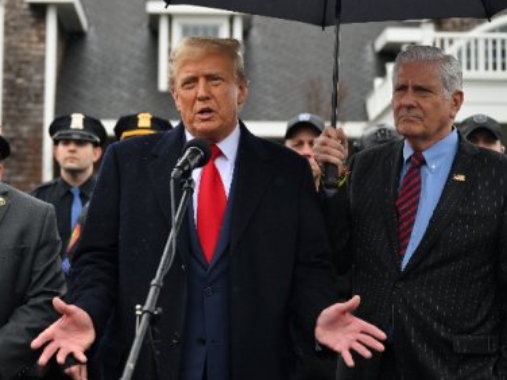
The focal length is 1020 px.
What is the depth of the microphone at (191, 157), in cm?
360.7
